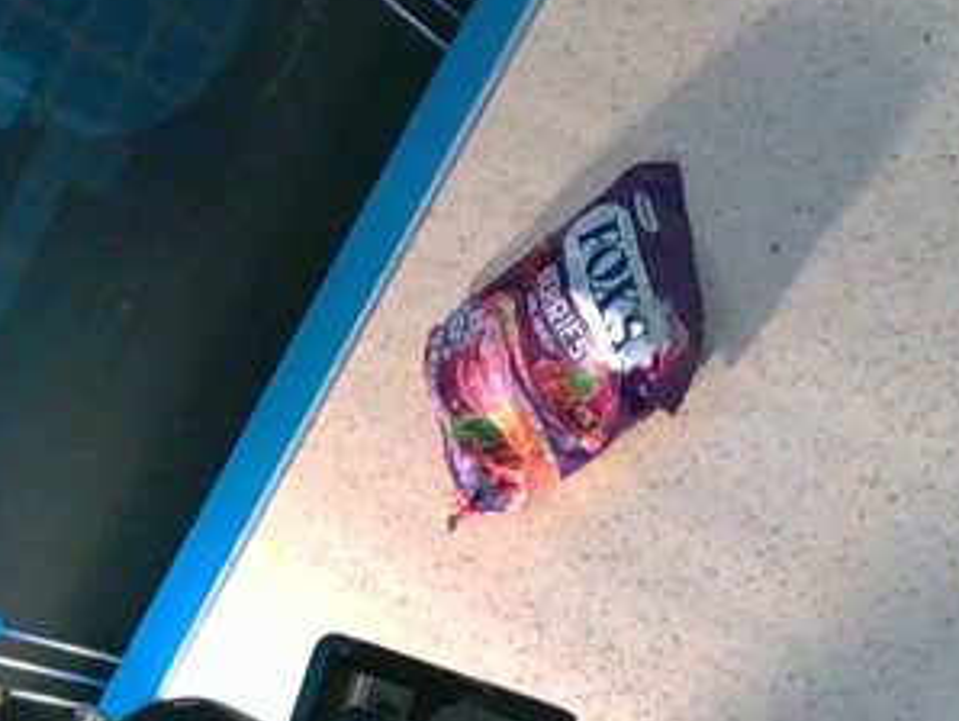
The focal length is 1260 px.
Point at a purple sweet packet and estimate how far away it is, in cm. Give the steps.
Position in the image: (577, 342)
Edges: (445, 453), (694, 254)
Size in pixels = √((694 − 445)² + (453 − 254)²) = 319 px
True size ≈ 14.6 cm
Depth = focal length × true size / size in pixels = 1260 × 14.6 / 319 = 57.7 cm
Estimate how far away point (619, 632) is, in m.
0.548
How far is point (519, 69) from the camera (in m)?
0.696
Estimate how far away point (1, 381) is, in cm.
68.3
